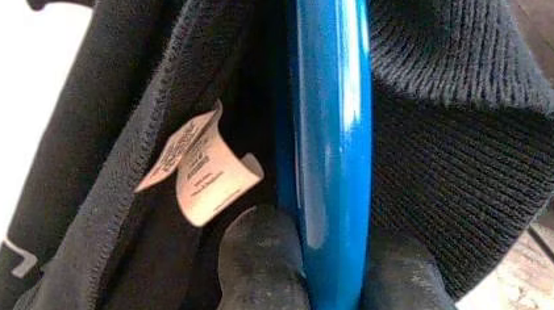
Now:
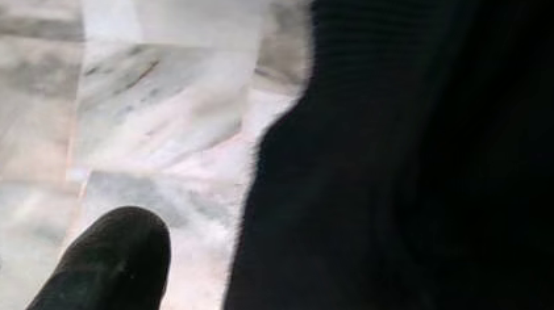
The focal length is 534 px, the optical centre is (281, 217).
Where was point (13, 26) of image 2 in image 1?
out of view
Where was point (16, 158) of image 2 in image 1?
out of view
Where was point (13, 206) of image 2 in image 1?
out of view
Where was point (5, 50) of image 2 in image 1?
out of view
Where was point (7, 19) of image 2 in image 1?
out of view
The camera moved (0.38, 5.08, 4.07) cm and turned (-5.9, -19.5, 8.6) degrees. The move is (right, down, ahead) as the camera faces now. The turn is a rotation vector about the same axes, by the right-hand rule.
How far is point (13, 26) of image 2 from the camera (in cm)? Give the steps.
Match in image 1: out of view, so can't triangulate
Depth by eye: about 106.7 cm
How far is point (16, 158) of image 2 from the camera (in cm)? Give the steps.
Match in image 1: out of view, so can't triangulate
Depth by eye: about 90.4 cm
